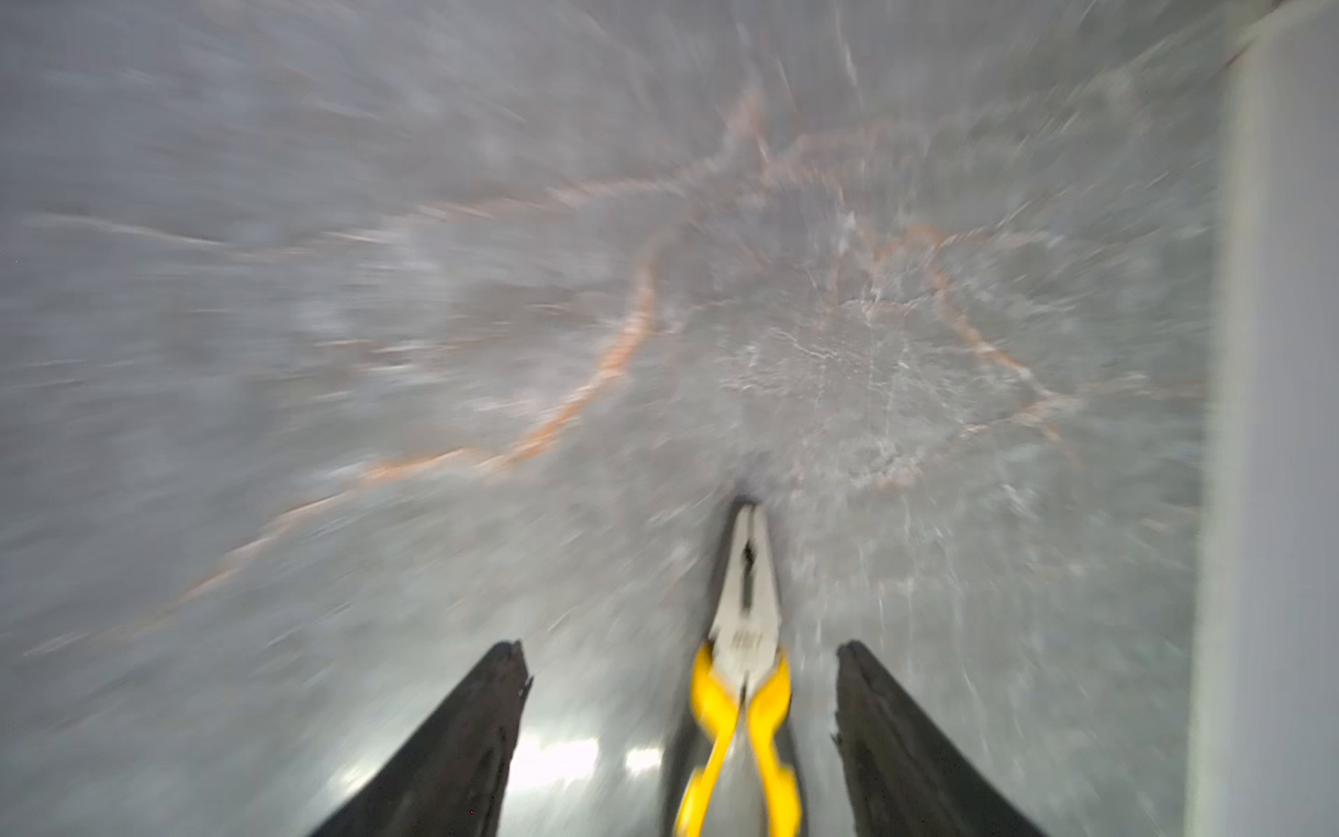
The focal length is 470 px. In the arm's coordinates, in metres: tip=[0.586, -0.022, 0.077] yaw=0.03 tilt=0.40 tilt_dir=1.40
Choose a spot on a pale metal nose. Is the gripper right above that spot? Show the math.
Pale metal nose: pixel (743, 651)
Going straight down, the gripper lands at: (659, 550)
Offset right in the image ≈ 0.028 m
Offset up in the image ≈ -0.029 m
Image right, in the arm's axes = (cos(yaw), sin(yaw)) = (cos(0.03), sin(0.03)) = (1.000, 0.030)
Image up, in the arm's axes = (-sin(yaw), cos(yaw)) = (-0.030, 1.000)
Move = offset right * image right + offset up * image up = 0.028 * (1.000, 0.030) + (-0.029) * (-0.030, 1.000) = (0.029, -0.028) m
Target = tip + move = (0.586, -0.022) + (0.029, -0.028) = (0.615, -0.050) m
Distance to move = sqrt(0.029^2 + (-0.028)^2) = 0.040 m
Lined up (within 0.02 m)? 0.040 >= 0.02, so no
